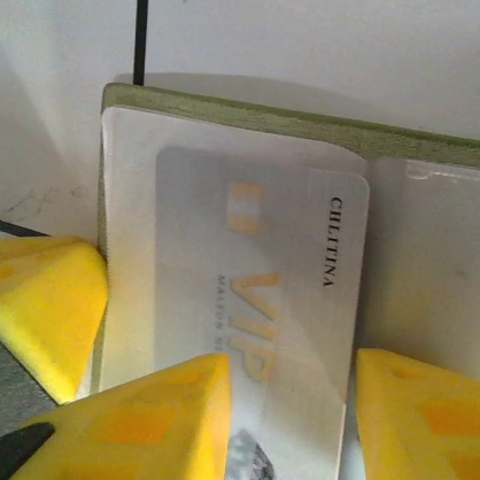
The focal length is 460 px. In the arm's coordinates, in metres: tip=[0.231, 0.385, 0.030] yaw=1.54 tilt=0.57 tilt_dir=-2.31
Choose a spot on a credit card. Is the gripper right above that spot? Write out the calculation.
Credit card: at (260, 273)
Spot straight below the gripper: (305, 363)
Error right in the image ≈ -0.011 m
Error up in the image ≈ 0.020 m
Image right, in the arm's axes = (cos(yaw), sin(yaw)) = (cos(1.54), sin(1.54)) = (0.031, 1.000)
Image up, in the arm's axes = (-sin(yaw), cos(yaw)) = (-1.000, 0.031)
Move = error right · image right + error up · image up = -0.011 · (0.031, 1.000) + 0.020 · (-1.000, 0.031) = (-0.020, -0.010) m
New position = tip + move = (0.231, 0.385) + (-0.020, -0.010) = (0.211, 0.375) m
Length of the move = √((-0.020)² + (-0.010)²) = 0.022 m
Lined up (within 0.02 m)? 0.022 ≥ 0.02, so no
